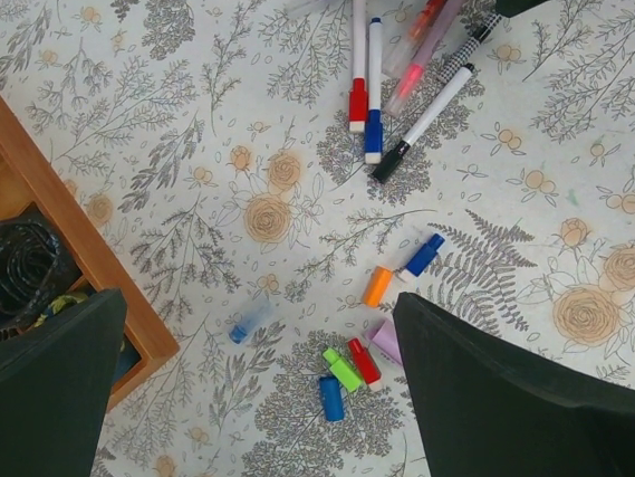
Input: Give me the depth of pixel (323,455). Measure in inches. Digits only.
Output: 14.9
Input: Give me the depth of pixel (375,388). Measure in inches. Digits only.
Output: 14.6
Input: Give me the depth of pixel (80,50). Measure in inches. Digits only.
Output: 16.8
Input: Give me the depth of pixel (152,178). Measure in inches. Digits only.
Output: 16.2
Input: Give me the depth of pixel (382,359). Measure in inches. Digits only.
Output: 14.6
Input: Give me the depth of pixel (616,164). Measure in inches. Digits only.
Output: 13.5
